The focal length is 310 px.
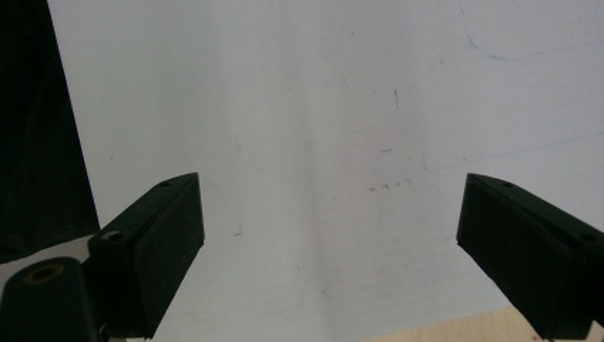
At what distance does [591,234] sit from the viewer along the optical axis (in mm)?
64

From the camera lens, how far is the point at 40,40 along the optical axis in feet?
1.110

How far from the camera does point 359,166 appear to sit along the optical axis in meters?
0.235

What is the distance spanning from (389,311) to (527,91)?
0.203 meters

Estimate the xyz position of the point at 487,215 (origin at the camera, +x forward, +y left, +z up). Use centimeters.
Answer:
(8.5, -5.1, -1.2)

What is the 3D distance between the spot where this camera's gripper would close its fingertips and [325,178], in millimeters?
122

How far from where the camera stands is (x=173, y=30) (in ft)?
0.736

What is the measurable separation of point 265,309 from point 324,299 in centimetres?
4.5

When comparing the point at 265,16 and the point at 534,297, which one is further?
the point at 265,16

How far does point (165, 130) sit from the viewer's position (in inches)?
8.93

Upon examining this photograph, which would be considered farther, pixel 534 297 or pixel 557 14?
pixel 557 14

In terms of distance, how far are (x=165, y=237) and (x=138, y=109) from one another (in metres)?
0.182

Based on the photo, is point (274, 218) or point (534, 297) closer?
point (534, 297)

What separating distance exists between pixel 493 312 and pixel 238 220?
215 millimetres

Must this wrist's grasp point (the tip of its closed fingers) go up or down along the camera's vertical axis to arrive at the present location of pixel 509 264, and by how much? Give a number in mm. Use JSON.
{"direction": "down", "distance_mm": 17}

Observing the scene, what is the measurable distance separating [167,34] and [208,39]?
3.0 centimetres

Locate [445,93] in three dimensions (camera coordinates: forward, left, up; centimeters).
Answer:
(23.7, -11.0, 5.9)

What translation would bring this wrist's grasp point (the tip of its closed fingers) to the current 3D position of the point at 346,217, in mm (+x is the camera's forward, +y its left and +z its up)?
(124, -26, -29)

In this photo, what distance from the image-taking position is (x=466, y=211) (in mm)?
95

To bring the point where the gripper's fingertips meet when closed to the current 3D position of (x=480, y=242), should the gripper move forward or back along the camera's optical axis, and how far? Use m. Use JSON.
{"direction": "back", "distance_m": 0.024}

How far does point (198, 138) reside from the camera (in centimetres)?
22.8

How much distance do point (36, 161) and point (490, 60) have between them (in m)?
0.422

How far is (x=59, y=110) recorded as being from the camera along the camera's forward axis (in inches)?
12.57

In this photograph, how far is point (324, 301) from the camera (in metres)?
0.238

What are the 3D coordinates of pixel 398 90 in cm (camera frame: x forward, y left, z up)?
(23.5, -7.3, 6.1)
